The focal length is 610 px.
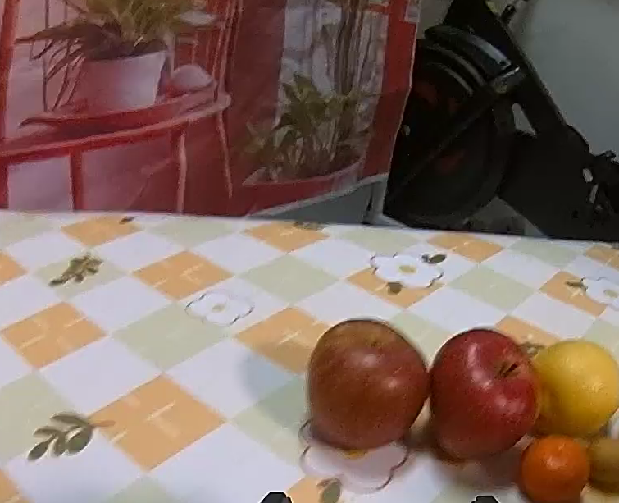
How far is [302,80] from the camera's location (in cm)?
112.6

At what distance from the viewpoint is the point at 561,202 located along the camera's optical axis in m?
1.289

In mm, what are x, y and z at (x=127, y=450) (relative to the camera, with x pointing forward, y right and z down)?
(286, -93, 96)

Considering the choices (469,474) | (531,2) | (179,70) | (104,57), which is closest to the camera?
(469,474)

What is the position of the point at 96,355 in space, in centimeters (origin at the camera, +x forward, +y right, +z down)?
(35.0, -12.9, 5.8)

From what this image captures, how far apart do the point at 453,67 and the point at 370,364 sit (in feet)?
3.912

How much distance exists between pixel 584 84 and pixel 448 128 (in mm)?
386

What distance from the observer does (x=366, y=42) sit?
119.8cm

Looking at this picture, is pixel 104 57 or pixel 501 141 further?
pixel 501 141

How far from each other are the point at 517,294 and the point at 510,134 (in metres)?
0.955

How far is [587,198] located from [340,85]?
0.565m

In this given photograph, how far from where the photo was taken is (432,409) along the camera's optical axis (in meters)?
0.290

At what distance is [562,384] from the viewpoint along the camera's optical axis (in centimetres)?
29.5

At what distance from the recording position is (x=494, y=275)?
0.481m

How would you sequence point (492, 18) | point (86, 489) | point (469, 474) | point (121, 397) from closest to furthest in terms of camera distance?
point (86, 489) → point (469, 474) → point (121, 397) → point (492, 18)

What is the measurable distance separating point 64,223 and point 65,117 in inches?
14.56

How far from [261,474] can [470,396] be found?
107mm

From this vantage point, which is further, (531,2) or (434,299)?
(531,2)

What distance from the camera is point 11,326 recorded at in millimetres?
367

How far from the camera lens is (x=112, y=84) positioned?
84.1 cm

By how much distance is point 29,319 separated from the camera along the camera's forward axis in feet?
1.228

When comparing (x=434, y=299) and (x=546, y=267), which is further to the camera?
(x=546, y=267)

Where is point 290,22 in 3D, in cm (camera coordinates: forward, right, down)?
(104.1, -4.0, -40.9)
